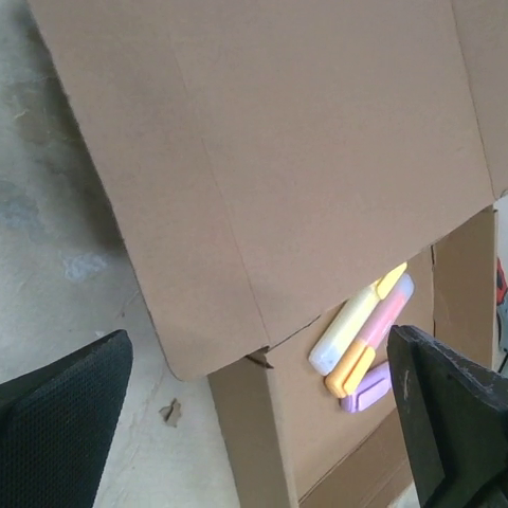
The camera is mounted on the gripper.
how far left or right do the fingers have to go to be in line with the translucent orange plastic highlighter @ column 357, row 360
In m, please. right by 0.059 m
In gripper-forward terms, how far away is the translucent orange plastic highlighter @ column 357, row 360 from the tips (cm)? approximately 9.3 cm
